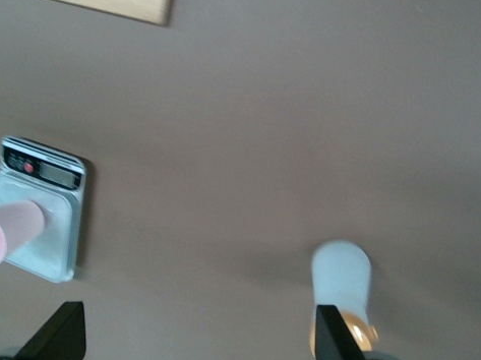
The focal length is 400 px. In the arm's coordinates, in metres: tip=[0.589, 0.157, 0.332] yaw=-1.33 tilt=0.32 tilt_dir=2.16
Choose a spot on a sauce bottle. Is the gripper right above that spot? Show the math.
Sauce bottle: pixel (341, 278)
Where the gripper would land: (299, 159)
Offset right in the picture ≈ 0.055 m
Offset up in the picture ≈ -0.112 m
Picture right, in the arm's axes = (cos(yaw), sin(yaw)) = (cos(-1.33), sin(-1.33)) = (0.238, -0.971)
Picture up, in the arm's axes = (-sin(yaw), cos(yaw)) = (0.971, 0.238)
Move = offset right × picture right + offset up × picture up = 0.055 × (0.238, -0.971) + (-0.112) × (0.971, 0.238) = (-0.096, -0.080) m
Goal = tip + move = (0.589, 0.157) + (-0.096, -0.080) = (0.493, 0.077) m
Distance to move = √((-0.096)² + (-0.080)²) = 0.125 m
Lined up (within 0.02 m)? 0.125 ≥ 0.02, so no
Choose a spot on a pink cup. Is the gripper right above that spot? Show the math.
Pink cup: pixel (1, 231)
Where the gripper would land: (299, 159)
Offset right in the picture ≈ -0.350 m
Offset up in the picture ≈ -0.083 m
Picture right, in the arm's axes = (cos(yaw), sin(yaw)) = (cos(-1.33), sin(-1.33)) = (0.238, -0.971)
Picture up, in the arm's axes = (-sin(yaw), cos(yaw)) = (0.971, 0.238)
Move = offset right × picture right + offset up × picture up = -0.350 × (0.238, -0.971) + (-0.083) × (0.971, 0.238) = (-0.164, 0.320) m
Goal = tip + move = (0.589, 0.157) + (-0.164, 0.320) = (0.425, 0.477) m
Distance to move = √((-0.164)² + 0.320²) = 0.360 m
Lined up (within 0.02 m)? 0.360 ≥ 0.02, so no
